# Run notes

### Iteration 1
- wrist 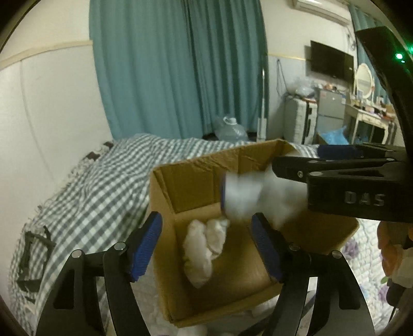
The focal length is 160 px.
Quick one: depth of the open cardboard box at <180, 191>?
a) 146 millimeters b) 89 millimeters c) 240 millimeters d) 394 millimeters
c)
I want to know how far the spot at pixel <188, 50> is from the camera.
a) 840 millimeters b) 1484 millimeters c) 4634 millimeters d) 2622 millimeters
b)
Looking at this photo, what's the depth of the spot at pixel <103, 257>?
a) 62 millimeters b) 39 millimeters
a)

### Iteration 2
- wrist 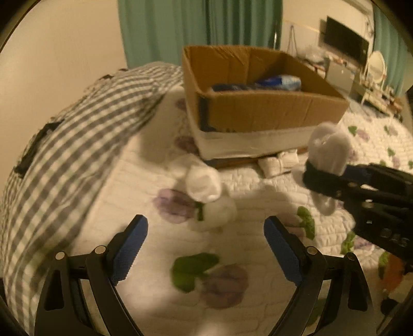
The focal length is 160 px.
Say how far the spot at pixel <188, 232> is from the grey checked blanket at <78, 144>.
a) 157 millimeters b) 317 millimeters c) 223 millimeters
a)
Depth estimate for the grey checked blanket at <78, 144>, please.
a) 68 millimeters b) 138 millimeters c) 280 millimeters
b)
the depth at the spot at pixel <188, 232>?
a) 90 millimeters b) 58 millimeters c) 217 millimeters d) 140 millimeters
d)
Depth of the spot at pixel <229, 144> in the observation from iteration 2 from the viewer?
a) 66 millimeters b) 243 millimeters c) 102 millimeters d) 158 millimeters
d)
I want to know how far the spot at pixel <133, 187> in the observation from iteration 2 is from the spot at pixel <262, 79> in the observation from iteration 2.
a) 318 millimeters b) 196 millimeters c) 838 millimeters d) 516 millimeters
a)

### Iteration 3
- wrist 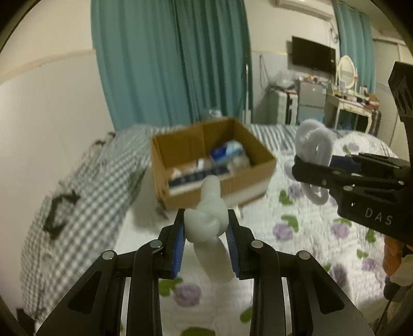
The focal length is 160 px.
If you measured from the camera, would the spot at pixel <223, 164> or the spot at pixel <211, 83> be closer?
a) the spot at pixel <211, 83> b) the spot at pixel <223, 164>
b)
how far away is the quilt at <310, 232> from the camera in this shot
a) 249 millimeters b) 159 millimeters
a)
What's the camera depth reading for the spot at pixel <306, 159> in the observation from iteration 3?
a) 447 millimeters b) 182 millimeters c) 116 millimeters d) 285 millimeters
c)

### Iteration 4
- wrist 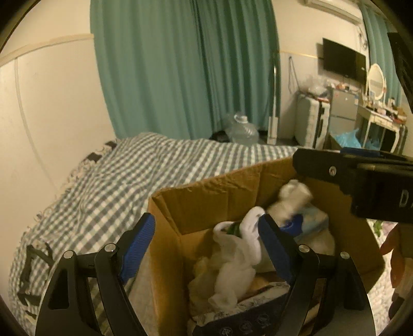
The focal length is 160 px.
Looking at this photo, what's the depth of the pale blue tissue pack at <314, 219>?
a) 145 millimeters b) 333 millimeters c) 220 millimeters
a)
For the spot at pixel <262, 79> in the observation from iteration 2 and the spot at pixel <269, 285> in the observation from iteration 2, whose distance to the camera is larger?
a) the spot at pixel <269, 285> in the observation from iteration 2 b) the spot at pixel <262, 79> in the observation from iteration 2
b)
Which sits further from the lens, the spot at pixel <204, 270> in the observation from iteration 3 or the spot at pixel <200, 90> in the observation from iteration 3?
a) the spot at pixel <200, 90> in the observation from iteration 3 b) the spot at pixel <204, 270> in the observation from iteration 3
a)
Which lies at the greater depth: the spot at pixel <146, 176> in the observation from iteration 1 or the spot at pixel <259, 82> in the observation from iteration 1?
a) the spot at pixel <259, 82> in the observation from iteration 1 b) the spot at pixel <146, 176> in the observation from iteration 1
a)
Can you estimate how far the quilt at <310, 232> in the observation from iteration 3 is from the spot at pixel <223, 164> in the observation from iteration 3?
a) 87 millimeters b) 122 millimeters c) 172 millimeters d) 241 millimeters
d)
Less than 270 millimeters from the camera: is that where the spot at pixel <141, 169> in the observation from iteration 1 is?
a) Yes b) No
b)
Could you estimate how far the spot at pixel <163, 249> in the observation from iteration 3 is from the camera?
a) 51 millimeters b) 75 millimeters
b)
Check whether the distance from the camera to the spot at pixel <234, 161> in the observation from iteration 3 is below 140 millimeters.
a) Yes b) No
b)
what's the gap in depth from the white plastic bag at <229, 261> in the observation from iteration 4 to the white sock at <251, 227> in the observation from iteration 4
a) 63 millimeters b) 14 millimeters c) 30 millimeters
c)
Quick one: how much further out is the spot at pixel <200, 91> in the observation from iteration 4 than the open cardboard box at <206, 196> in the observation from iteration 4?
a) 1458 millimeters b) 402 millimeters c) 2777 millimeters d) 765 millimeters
a)
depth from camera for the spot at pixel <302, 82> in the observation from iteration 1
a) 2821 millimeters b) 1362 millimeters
b)
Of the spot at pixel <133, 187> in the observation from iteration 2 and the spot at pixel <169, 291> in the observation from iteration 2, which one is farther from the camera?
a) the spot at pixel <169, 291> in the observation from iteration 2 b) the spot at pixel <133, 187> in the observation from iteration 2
b)
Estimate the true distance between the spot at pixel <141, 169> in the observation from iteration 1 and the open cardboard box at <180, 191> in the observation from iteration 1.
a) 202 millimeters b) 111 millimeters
a)
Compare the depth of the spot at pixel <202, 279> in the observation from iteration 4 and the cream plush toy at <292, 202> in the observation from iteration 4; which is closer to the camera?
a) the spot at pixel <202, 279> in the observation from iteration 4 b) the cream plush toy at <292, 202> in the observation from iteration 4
a)
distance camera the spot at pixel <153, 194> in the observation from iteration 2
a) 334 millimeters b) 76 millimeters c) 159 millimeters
c)
